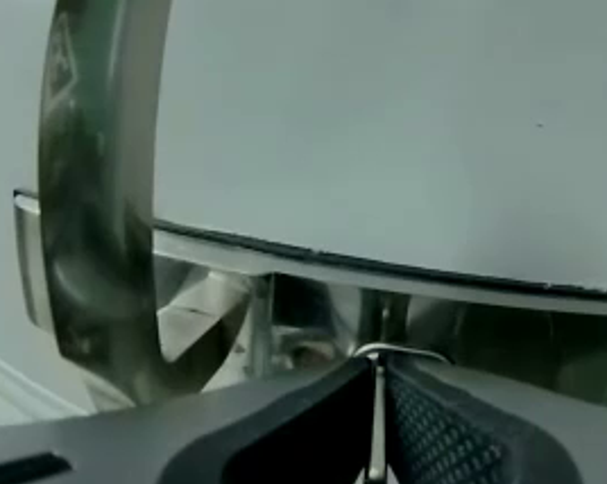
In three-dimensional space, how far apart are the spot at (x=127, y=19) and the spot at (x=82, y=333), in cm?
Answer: 8.4 centimetres
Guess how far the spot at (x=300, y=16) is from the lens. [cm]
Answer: 10.4 centimetres
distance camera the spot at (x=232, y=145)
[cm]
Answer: 12.2 centimetres
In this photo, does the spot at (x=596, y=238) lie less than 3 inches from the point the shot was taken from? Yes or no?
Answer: no
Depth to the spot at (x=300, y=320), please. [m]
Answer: 0.132 metres
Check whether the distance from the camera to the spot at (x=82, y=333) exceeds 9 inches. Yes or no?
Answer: no
